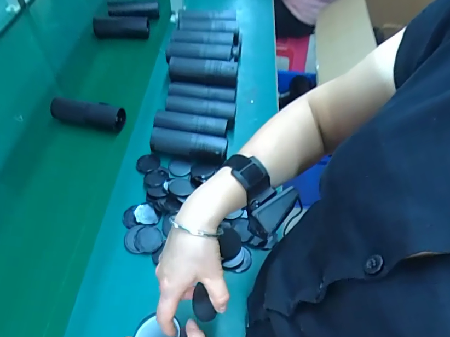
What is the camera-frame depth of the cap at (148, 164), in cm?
69.0
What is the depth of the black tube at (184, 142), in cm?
69.5
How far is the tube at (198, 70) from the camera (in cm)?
77.8
